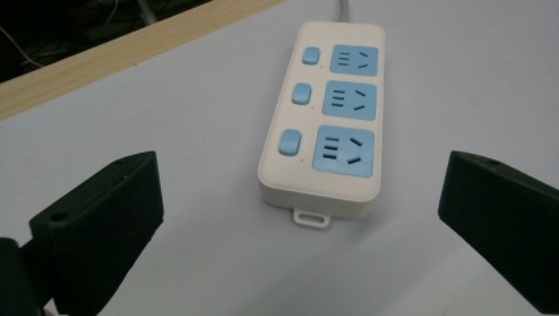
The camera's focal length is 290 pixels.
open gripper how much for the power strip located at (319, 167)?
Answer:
A gripper closing on the power strip located at (319, 167) needs an opening of about 6.9 centimeters.
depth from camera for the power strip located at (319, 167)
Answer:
Measured from the camera, the power strip located at (319, 167) is 16.6 centimeters away.
